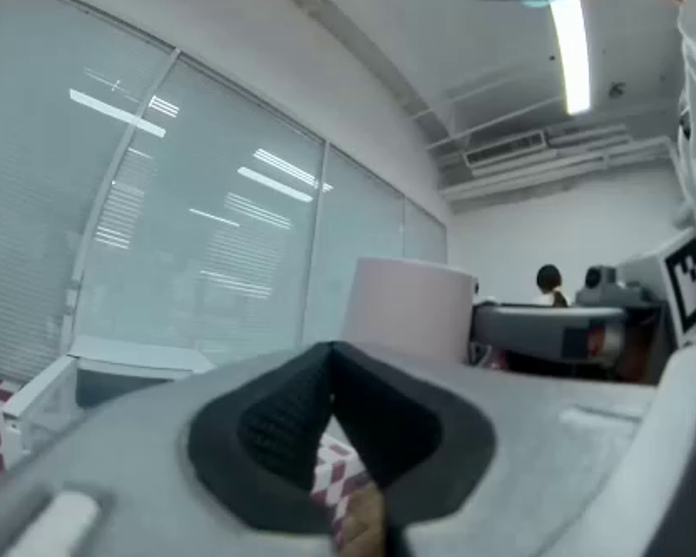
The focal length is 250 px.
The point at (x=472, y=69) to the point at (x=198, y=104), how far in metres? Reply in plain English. approx 2.83 m
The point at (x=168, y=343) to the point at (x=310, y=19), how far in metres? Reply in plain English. approx 2.99 m
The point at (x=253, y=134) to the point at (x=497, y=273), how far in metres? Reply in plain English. approx 3.57 m
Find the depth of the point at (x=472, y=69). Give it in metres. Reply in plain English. Estimated at 2.08 m.
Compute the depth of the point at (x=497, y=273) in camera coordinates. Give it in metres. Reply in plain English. About 3.46 m from the camera.
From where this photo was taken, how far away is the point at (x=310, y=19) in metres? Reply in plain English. I'd estimate 1.65 m.
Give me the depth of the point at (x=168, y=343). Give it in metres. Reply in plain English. It's 1.07 m away.
